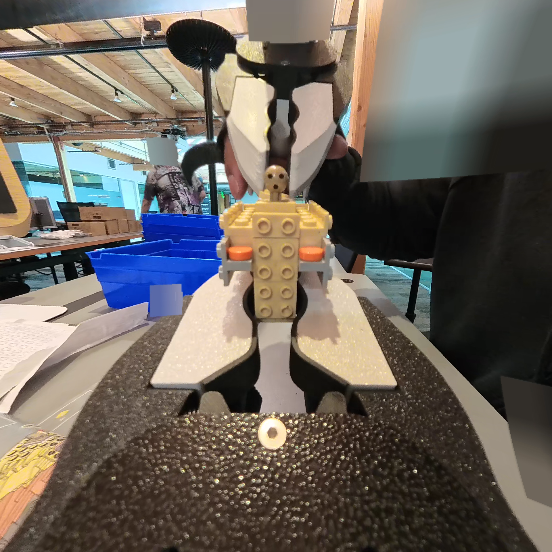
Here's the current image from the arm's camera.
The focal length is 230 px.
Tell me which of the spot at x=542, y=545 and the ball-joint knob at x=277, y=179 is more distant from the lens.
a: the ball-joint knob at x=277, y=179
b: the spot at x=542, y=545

b

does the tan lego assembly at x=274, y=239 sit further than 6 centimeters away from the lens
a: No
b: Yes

b

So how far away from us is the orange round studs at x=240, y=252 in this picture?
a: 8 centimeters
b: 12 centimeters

a

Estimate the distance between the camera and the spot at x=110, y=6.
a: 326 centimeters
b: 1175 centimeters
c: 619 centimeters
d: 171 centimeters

d

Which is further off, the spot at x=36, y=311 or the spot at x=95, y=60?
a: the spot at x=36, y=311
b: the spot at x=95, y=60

b

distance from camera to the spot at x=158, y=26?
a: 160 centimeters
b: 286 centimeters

b

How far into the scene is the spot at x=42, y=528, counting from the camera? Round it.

4 centimeters.

